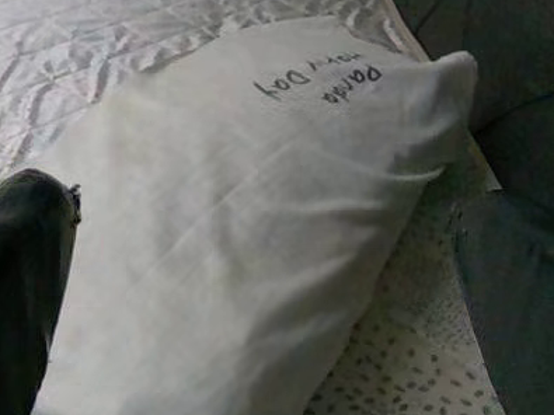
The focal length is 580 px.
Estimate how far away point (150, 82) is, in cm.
56.6
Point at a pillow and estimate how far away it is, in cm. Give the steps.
Pixel: (254, 173)
Opposite edges: (42, 158), (347, 337)
Size in the image = √((347 - 42)² + (337 - 158)²) = 354 px
Physical size ≈ 28.6 cm
Depth = focal length × physical size / size in the image = 580 × 28.6 / 354 = 46.9 cm
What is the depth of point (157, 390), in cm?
33.1
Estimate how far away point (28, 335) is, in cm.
7.9
